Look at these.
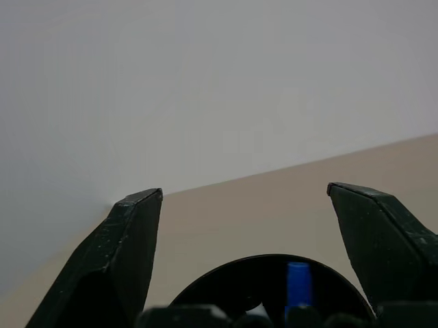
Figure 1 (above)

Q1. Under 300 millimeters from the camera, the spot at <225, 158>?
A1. No.

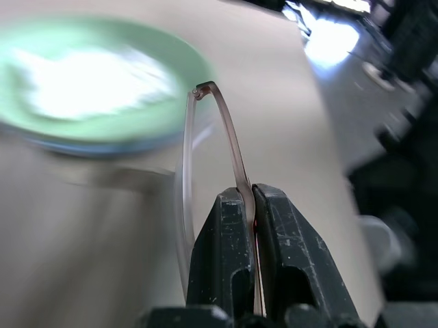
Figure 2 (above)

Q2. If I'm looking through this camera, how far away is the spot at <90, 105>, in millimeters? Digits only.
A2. 198

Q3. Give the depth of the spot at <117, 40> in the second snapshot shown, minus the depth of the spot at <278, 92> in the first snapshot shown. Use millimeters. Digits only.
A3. -280

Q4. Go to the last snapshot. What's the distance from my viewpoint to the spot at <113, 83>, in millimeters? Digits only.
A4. 217

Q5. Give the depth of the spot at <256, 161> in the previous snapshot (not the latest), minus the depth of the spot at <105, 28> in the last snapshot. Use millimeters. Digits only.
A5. 344

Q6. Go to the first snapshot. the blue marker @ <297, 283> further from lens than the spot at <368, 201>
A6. Yes.

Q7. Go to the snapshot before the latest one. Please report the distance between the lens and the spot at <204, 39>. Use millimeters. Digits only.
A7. 507

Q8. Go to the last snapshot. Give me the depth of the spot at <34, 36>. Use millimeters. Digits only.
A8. 208

